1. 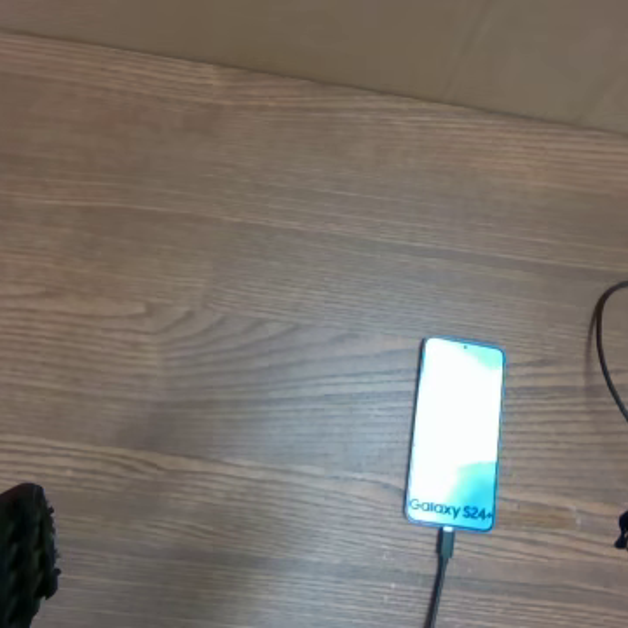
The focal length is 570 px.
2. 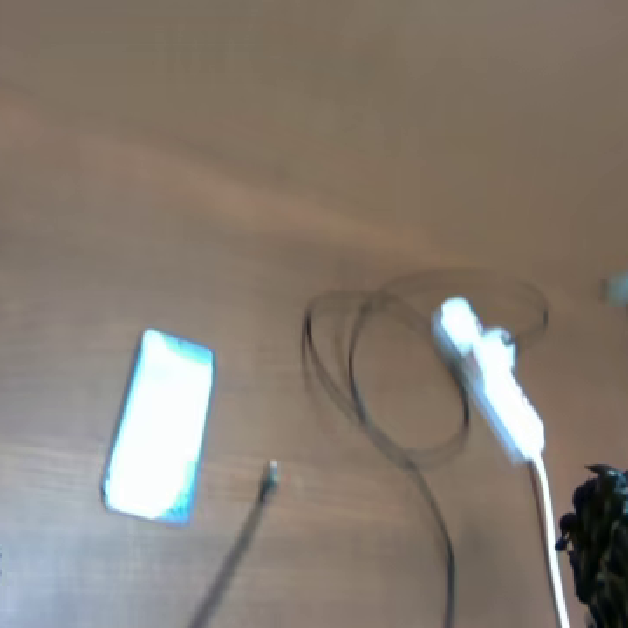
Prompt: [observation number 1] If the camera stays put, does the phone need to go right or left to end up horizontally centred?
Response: left

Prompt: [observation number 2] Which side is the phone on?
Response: left

